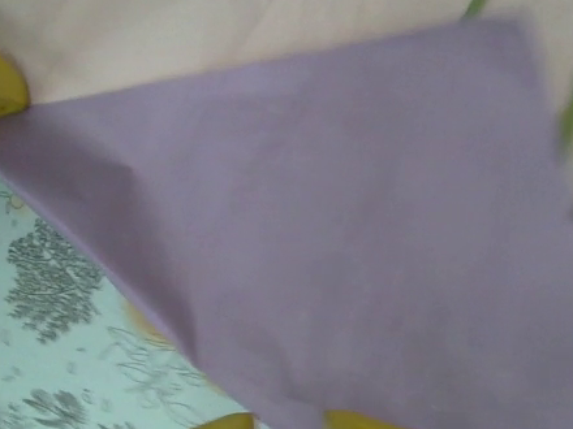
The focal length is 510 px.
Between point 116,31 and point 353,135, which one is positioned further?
point 116,31

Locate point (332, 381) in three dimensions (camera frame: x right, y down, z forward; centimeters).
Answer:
(1.9, 6.8, 20.5)

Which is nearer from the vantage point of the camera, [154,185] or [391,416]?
[391,416]

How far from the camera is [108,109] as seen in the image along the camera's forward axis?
0.252 m

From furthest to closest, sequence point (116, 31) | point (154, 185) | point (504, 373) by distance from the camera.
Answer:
1. point (116, 31)
2. point (154, 185)
3. point (504, 373)

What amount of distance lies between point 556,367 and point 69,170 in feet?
0.721

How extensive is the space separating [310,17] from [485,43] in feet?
0.256

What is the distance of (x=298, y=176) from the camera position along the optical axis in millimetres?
225

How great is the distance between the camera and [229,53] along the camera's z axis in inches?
9.64

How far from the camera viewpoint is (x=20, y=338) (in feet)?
0.789

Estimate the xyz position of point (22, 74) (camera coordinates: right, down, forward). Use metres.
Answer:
(-0.139, -0.074, 0.270)

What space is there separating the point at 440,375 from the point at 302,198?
0.092 meters

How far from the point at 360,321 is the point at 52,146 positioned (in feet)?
0.527

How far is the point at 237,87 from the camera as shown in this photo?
24.0 cm

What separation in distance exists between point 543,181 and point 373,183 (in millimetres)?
67

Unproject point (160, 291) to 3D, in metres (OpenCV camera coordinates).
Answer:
(-0.055, 0.034, 0.221)

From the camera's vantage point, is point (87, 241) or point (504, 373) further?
point (87, 241)

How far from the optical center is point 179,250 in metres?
0.228

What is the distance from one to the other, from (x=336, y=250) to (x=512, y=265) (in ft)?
0.229

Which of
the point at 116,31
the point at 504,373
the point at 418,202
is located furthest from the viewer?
the point at 116,31

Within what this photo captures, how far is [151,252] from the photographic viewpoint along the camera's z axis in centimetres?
22.6

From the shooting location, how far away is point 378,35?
0.755ft

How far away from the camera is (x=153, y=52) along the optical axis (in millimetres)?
255
